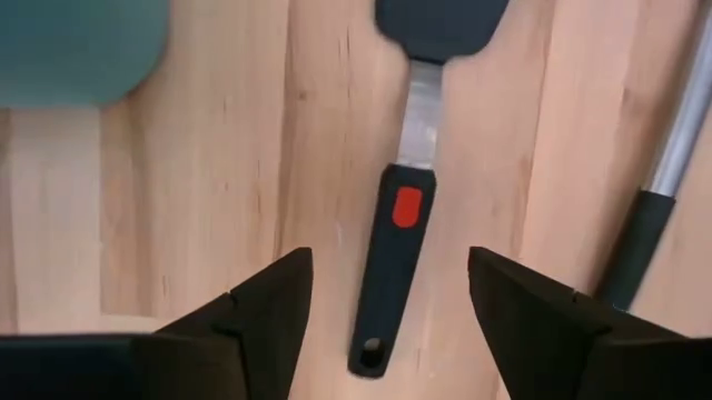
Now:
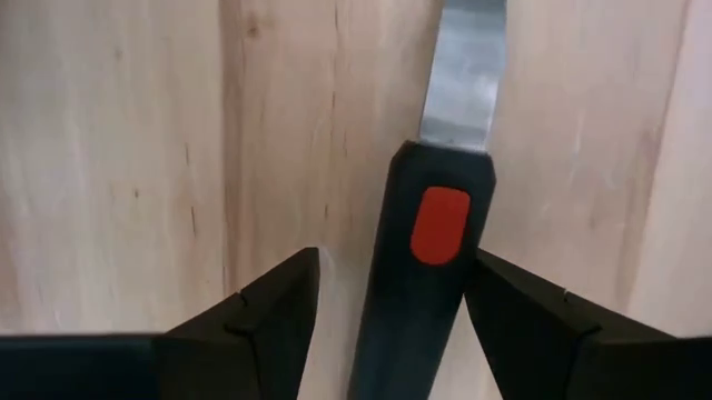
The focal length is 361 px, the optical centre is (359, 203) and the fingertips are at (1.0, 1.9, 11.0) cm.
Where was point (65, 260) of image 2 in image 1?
[181, 227]
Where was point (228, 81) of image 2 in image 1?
[286, 123]
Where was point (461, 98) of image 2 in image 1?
[417, 140]
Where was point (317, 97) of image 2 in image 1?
[336, 136]
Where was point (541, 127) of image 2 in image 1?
[463, 153]
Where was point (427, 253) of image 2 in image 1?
[401, 221]
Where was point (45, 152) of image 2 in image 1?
[178, 162]
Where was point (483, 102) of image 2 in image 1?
[429, 143]
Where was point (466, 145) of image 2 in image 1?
[421, 164]
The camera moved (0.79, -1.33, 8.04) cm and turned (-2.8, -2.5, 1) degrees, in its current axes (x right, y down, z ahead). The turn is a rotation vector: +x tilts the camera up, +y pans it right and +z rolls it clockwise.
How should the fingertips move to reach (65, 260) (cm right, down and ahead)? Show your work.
In image 1: (181, 227)
Lens distortion: small
Corrected for the turn = (181, 227) rotated by (2.8, 2.5, -1) degrees = (201, 212)
Parallax in x = 201 - 65 = 136 px
Pixels from centre = 201 - 359 = -158 px
Depth = (focal length * move right - pixels from centre * move ahead) / parallax = (361 * 0.79 - (-158) * 8.04) / 136 = (285.19 - (-1270.32)) / 136 = 1555.51 / 136 = 11.4 cm
Right of the camera = (x - centre x) * depth / focal length = (65 - 359) * 11.4 / 361 = -9.3 cm
Down from the camera = (y - centre y) * depth / focal length = (260 - 203) * 11.4 / 361 = 1.8 cm
From the fingertips = (right, down, depth) - fingertips = (-9.3, 1.8, 11.4) - (1.0, 1.9, 11.0) = (-10.3, -0.1, 0.4) cm
Between the fingers? no
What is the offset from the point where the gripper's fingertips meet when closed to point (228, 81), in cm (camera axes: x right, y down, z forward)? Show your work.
In image 1: (286, 123)
Lens distortion: small
Corrected for the turn = (286, 123) rotated by (2.8, 2.5, -1) degrees = (300, 106)
Parallax in x = 300 - 228 = 72 px
Pixels from centre = 300 - 359 = -59 px
Depth = (focal length * move right - pixels from centre * move ahead) / parallax = (361 * 0.79 - (-59) * 8.04) / 72 = (285.19 - (-474.36)) / 72 = 759.55 / 72 = 10.5 cm
Right of the camera = (x - centre x) * depth / focal length = (228 - 359) * 10.5 / 361 = -3.8 cm
Down from the camera = (y - centre y) * depth / focal length = (81 - 203) * 10.5 / 361 = -3.5 cm
From the fingertips = (right, down, depth) - fingertips = (-3.8, -3.5, 10.5) - (1.0, 1.9, 11.0) = (-4.8, -5.4, -0.5) cm
Between the fingers? no
